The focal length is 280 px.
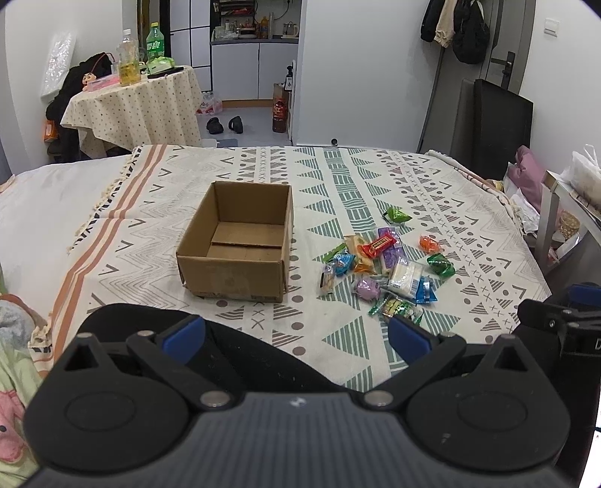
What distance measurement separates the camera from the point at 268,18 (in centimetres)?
236.0

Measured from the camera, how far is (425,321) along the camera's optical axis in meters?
0.431

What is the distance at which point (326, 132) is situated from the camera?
182.8 cm

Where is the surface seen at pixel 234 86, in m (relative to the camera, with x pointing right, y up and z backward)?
(-0.668, 1.734, -2.557)

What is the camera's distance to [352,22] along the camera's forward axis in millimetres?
1257

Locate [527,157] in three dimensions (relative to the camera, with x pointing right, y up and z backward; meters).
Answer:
(0.811, 0.327, -0.690)

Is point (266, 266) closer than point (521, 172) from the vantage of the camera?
Yes

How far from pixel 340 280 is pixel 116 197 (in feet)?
2.107

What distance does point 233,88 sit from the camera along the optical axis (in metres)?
2.570

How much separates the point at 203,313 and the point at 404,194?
594mm

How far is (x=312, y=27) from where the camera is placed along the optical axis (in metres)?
1.284

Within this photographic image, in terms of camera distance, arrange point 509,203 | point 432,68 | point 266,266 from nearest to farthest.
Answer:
point 266,266 → point 509,203 → point 432,68

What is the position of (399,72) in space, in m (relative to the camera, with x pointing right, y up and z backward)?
(0.682, 1.180, -1.495)

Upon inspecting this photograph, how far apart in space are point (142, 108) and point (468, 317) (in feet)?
3.810

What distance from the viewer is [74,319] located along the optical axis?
0.370m

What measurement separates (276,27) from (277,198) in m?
3.125

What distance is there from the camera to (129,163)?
2.501 ft

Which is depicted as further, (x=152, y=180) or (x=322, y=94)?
(x=322, y=94)

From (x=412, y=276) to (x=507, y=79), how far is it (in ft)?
4.223

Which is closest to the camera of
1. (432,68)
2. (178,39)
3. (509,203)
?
(509,203)

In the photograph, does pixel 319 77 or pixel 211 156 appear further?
pixel 319 77

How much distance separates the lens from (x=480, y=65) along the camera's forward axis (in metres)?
1.040

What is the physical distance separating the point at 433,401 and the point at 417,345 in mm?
50
